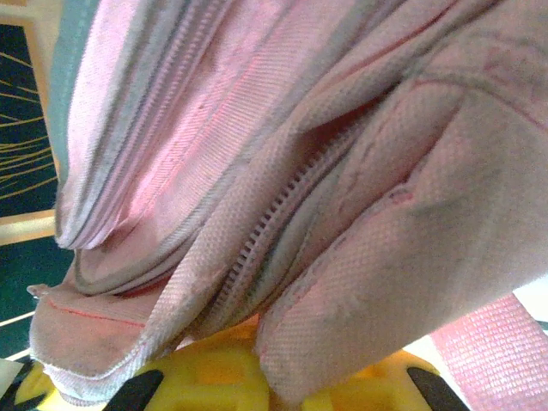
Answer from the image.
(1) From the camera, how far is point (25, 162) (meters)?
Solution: 0.547 m.
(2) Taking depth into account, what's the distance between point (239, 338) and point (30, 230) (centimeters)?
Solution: 60.6 cm.
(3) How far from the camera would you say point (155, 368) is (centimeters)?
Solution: 6.4 cm.
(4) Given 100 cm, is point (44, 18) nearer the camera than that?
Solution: Yes.
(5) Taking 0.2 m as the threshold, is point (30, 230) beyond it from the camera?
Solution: Yes.
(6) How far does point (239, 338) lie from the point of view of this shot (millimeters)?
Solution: 76 mm.
